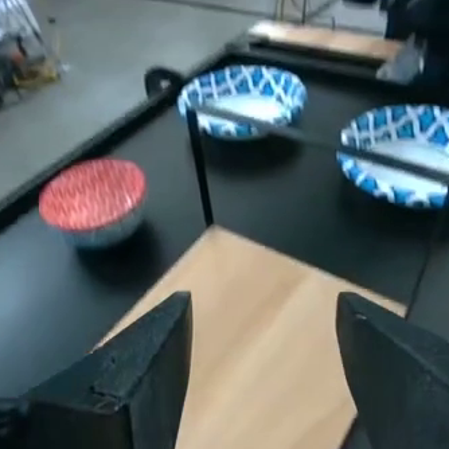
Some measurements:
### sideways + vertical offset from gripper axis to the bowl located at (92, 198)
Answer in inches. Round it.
left 7 in / down 3 in

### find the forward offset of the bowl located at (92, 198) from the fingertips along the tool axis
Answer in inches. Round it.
around 16 in

